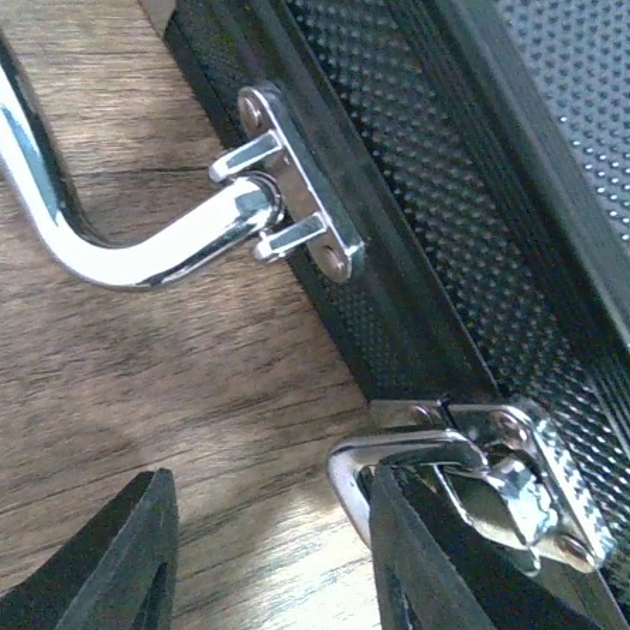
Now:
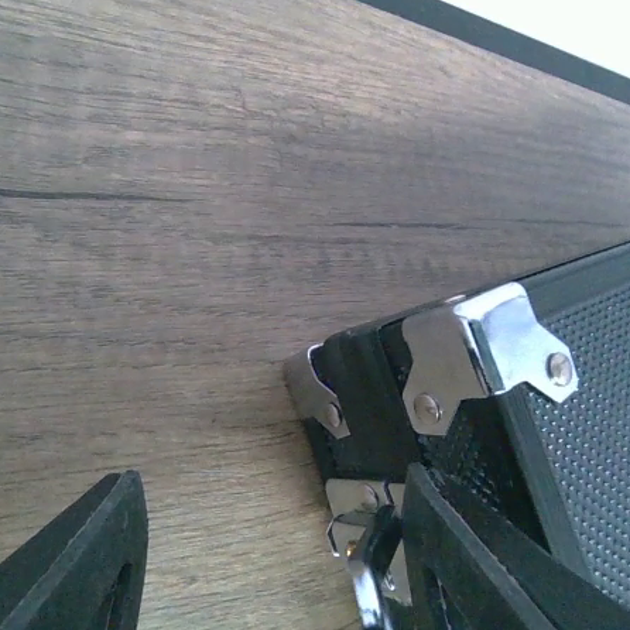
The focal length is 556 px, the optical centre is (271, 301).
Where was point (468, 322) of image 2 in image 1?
moved
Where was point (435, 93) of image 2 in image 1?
out of view
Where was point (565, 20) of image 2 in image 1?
out of view
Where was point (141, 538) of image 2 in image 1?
on the gripper
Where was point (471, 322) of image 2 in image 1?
moved
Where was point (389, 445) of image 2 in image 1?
on the gripper
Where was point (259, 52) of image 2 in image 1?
out of view
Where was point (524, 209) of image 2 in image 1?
out of view
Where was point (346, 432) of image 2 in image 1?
moved
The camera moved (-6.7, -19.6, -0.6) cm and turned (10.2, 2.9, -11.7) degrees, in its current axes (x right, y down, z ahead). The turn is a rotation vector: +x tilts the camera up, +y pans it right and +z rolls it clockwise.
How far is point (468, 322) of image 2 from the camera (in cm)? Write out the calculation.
Same point in image 1: it moved, so can't triangulate
Estimated depth ≈ 9.0 cm
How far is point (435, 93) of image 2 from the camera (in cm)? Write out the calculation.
Same point in image 1: out of view, so can't triangulate
Estimated depth ≈ 20.1 cm
